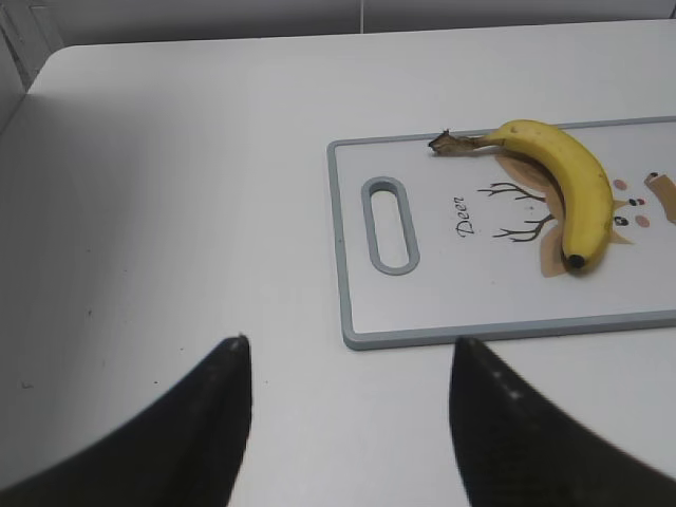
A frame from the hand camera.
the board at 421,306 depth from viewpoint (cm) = 39
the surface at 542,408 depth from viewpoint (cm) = 9
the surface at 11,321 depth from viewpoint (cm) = 40
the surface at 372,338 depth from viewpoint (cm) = 37
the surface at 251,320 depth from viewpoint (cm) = 39
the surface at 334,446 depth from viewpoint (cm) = 33
